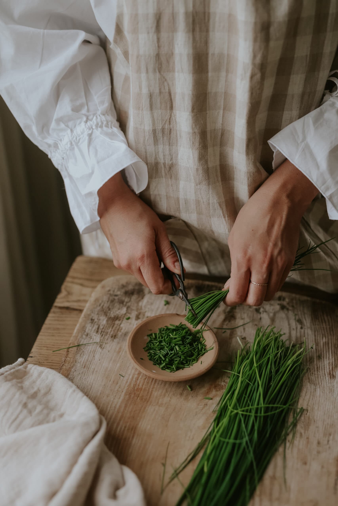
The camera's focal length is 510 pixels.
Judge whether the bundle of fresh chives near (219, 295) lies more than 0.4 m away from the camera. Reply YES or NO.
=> YES
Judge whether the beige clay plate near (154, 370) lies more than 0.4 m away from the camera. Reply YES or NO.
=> YES
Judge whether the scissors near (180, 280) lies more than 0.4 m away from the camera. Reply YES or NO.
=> YES
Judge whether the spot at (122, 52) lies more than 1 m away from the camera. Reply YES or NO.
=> NO
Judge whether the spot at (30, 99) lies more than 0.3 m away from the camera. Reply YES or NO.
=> YES
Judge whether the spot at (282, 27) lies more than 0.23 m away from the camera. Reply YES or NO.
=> YES
